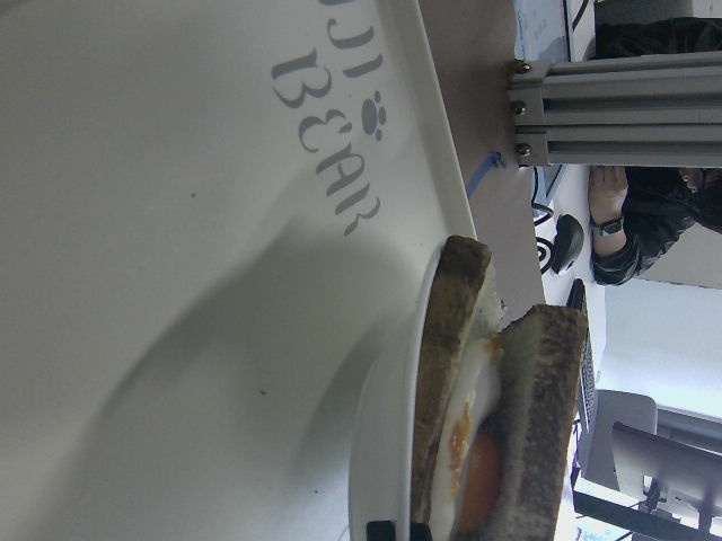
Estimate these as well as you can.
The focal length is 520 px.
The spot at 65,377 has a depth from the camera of 5.1 inches.
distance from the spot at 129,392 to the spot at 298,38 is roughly 5.1 inches
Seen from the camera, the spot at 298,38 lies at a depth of 7.2 inches.
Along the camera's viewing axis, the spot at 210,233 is 6.4 inches out.
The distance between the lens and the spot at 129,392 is 5.7 inches.
